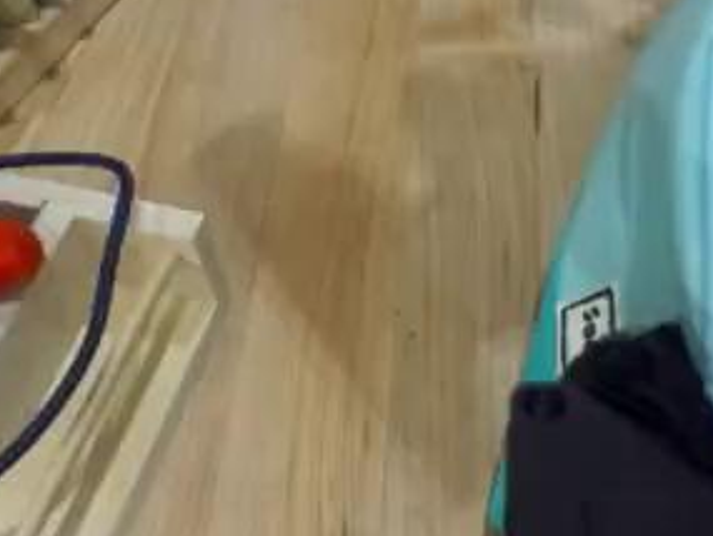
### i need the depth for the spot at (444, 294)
287 millimeters.

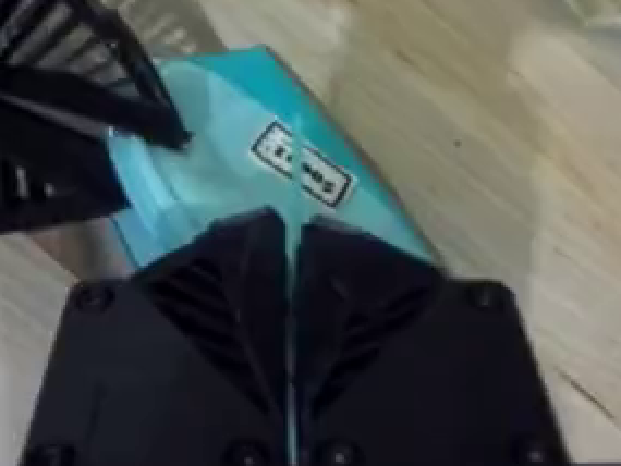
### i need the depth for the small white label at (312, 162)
250 millimeters.

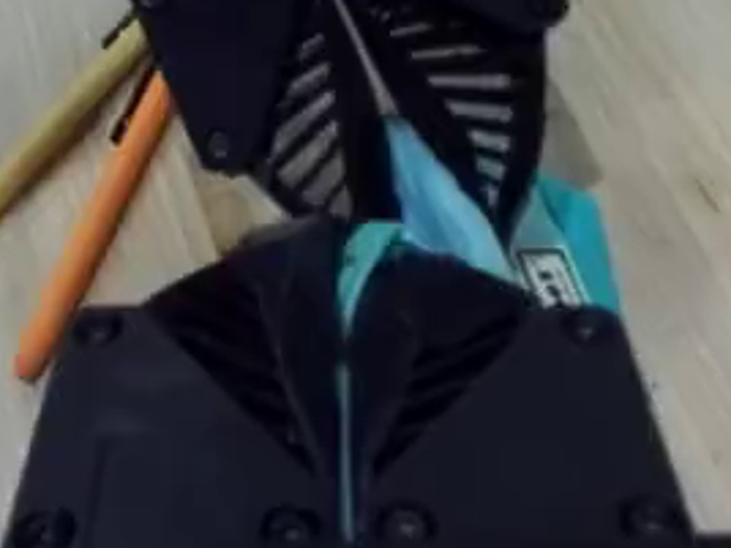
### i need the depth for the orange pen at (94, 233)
322 millimeters.

